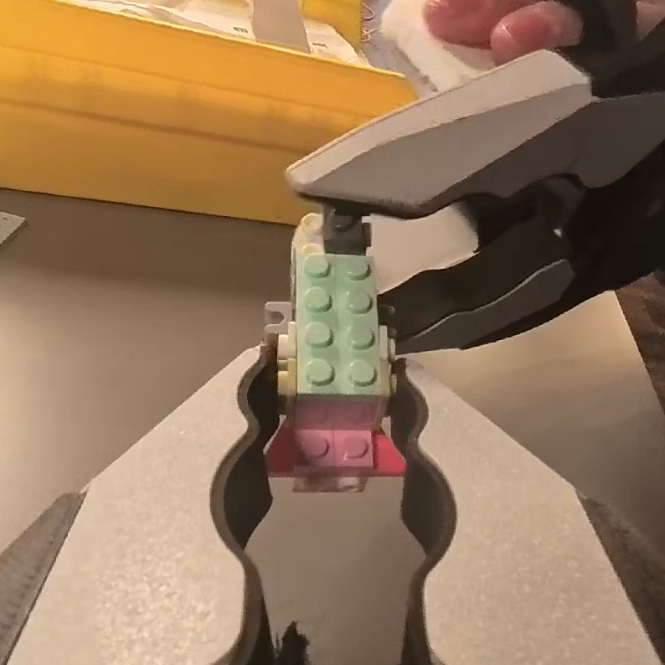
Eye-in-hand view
Q: Is the small brick model at [335, 334] more distant from the camera than 200 millimeters? (Y/N)
A: N
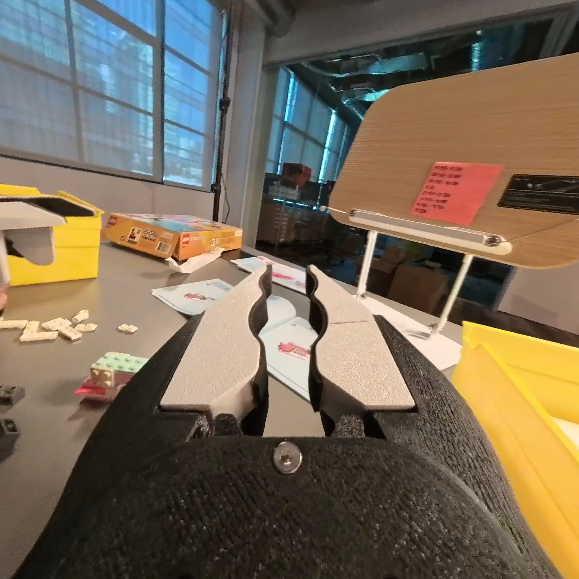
Q: Is the grey counter at [94, 282] more distant from the camera than 800 millimeters? (Y/N)
A: N
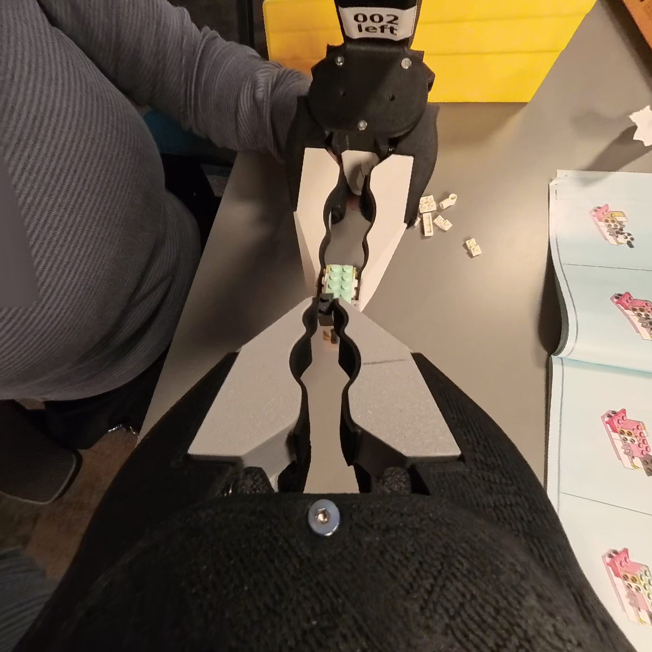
Q: Is the model at [342, 282] more distant from the camera than 80 millimeters? (Y/N)
A: Y
